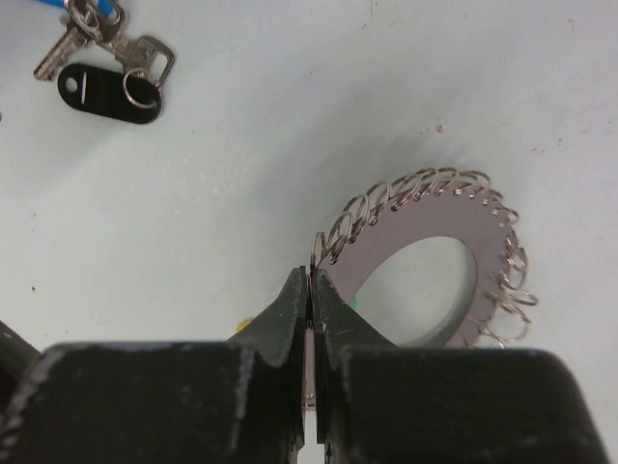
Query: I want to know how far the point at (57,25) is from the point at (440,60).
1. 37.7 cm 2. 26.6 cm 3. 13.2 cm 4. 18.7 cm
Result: 4. 18.7 cm
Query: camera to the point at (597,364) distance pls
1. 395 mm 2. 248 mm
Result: 2. 248 mm
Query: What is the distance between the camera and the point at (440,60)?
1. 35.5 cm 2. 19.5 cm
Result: 2. 19.5 cm
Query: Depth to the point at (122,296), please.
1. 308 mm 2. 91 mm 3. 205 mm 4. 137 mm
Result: 3. 205 mm
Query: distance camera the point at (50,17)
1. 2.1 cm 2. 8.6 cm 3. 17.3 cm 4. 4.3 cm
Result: 3. 17.3 cm
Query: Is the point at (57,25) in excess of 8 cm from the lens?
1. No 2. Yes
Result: 2. Yes
